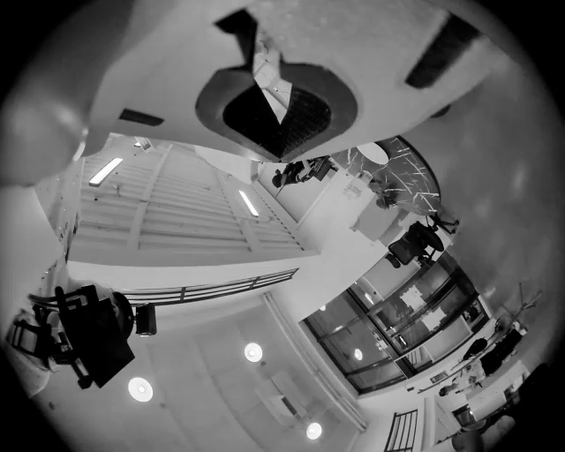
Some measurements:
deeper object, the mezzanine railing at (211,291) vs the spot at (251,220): the spot at (251,220)
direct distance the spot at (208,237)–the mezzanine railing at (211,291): 109 centimeters
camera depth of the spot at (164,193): 223 centimeters
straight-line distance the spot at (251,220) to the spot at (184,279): 221 centimeters
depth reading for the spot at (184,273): 135 centimeters
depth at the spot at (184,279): 141 centimeters
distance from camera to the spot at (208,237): 224 centimeters
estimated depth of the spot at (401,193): 58 centimeters
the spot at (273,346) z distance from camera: 306 centimeters
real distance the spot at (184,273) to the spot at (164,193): 201 centimeters
